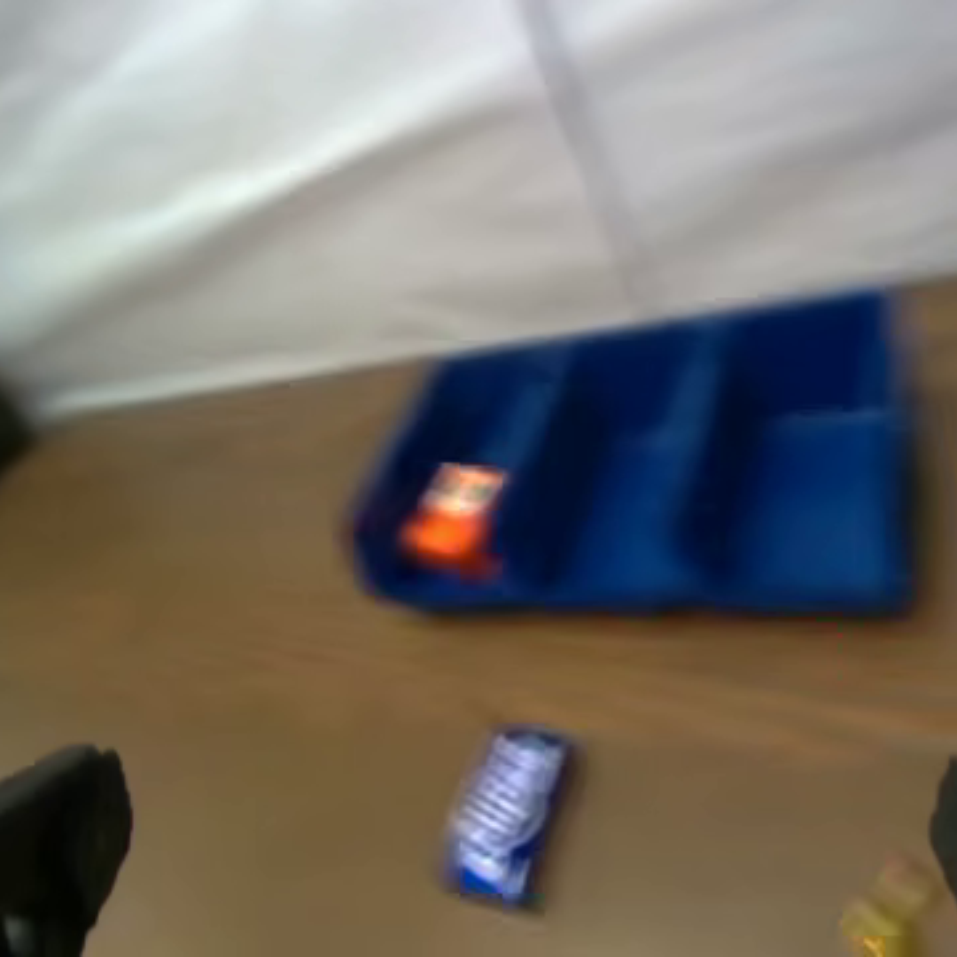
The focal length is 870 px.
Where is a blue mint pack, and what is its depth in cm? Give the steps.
Location: (506, 806)
Edge pixels: (481, 896), (527, 729)
Apparent size = √((527 - 481)² + (896 - 729)²) = 173 px
Physical size ≈ 7.5 cm
Depth = focal length × physical size / apparent size = 870 × 7.5 / 173 = 37.7 cm
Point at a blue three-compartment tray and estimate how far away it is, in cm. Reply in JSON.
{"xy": [695, 439], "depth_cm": 42.8}
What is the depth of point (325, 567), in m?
0.613
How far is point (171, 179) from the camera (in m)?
0.708
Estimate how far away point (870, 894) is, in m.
0.327
